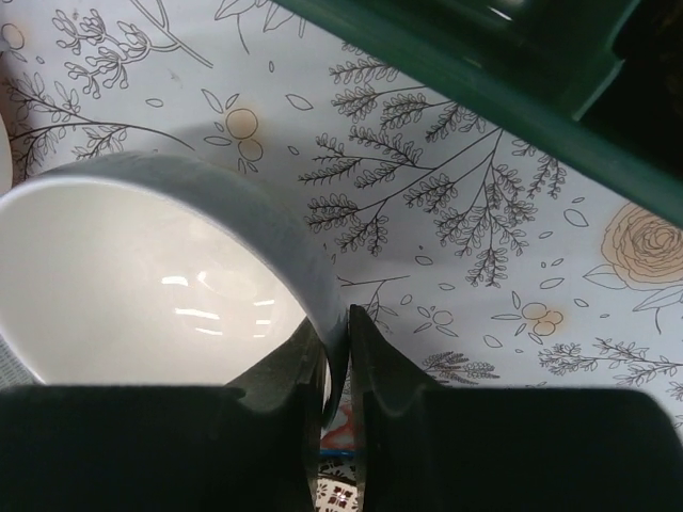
Compute the depth of the surface at (573, 179) in camera coordinates.
14.2 centimeters
is the surface at (163, 161) more distant from the lens than the surface at (43, 372)
no
Given the surface at (586, 261) and the surface at (429, 18), return the one farther from the camera.
the surface at (586, 261)
How far off is the surface at (279, 125) from whoever took this picture?
15.4 centimeters
How far is the surface at (279, 125) from the surface at (573, 179)?
10.5 centimeters
